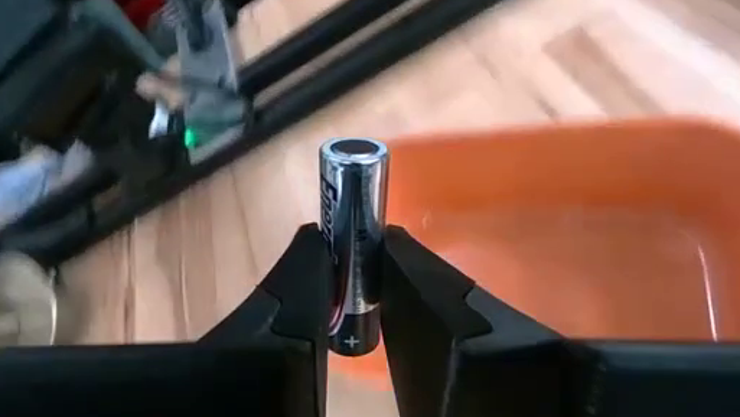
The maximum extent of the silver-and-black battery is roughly 46 mm.
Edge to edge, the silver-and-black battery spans 11 mm.
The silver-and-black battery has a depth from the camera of 86 mm.
